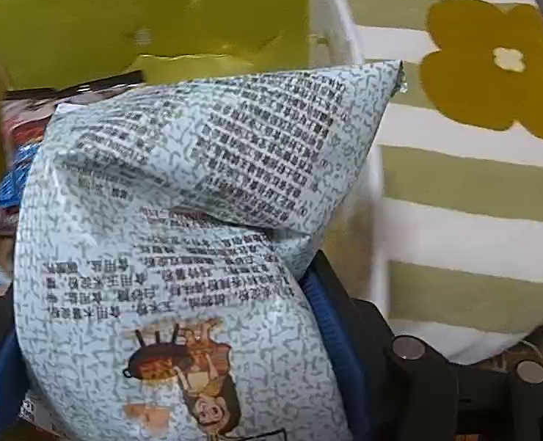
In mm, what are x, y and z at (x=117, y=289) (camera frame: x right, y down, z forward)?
(-26, 12, 73)

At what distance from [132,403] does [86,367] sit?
0.034 feet

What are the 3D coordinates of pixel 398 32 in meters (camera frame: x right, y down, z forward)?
(0.195, -0.260, 0.597)

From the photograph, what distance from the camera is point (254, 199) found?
0.08 m

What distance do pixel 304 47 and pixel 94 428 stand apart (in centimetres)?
26.8

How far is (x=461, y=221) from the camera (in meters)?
0.49

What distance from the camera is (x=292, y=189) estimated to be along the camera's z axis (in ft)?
0.27

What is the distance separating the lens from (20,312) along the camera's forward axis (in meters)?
0.07

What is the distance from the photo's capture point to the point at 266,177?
0.261 feet

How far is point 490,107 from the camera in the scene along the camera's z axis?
0.54 metres

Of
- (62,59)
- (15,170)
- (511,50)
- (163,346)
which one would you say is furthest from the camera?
(511,50)

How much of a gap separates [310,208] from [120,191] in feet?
0.12

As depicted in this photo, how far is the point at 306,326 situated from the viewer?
0.252 ft

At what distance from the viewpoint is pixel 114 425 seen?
2.87 inches

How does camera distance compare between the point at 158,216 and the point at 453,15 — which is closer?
the point at 158,216

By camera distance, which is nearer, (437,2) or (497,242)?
(497,242)

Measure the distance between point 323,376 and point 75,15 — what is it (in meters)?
0.28

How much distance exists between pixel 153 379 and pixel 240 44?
264 millimetres

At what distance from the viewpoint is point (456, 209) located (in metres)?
0.50

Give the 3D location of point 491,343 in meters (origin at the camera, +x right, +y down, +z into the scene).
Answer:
(0.280, 0.160, 0.506)

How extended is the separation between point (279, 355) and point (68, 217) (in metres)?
0.04

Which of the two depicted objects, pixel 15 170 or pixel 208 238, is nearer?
pixel 208 238

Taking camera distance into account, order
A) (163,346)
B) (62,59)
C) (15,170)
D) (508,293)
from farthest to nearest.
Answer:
(508,293), (62,59), (15,170), (163,346)
